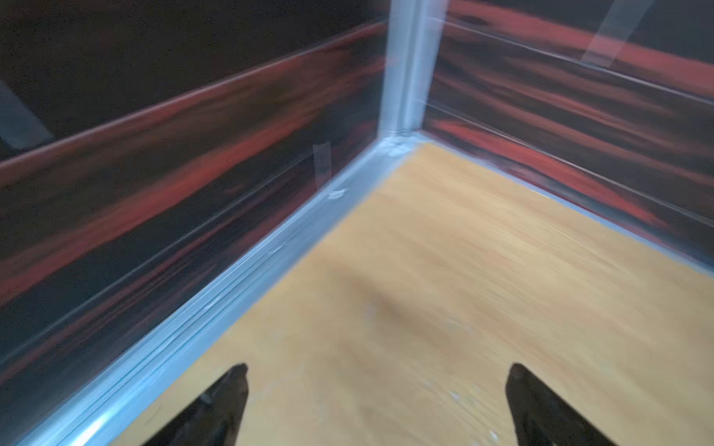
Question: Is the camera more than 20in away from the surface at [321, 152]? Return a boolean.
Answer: false

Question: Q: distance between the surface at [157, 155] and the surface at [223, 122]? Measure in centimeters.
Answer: 5.9cm

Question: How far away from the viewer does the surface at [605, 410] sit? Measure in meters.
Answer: 0.217m

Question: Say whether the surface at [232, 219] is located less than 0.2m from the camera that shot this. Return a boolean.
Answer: false

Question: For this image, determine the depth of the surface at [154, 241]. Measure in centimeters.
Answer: 24.5cm

